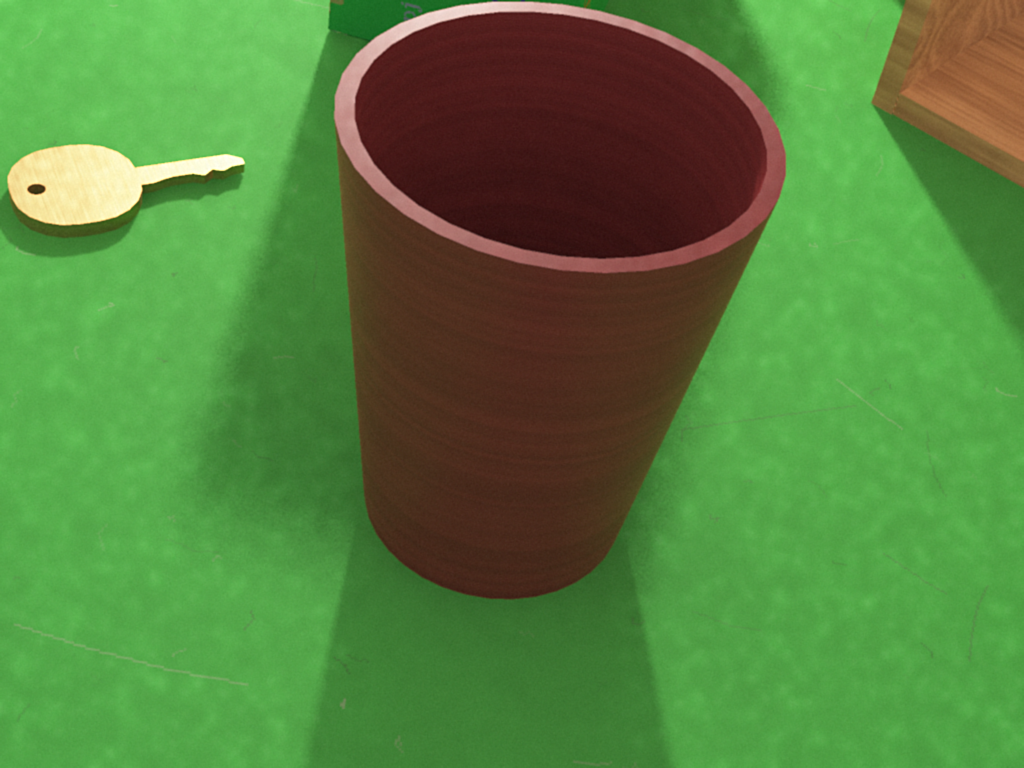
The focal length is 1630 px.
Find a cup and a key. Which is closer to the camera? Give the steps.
Cup: at (513, 342), depth ≈ 23.9 cm
Key: at (96, 187), depth ≈ 35.6 cm
Compare the depths: 23.9 < 35.6
Answer: cup
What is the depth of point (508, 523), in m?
0.28
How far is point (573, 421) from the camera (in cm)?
25.4
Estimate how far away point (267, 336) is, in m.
0.34
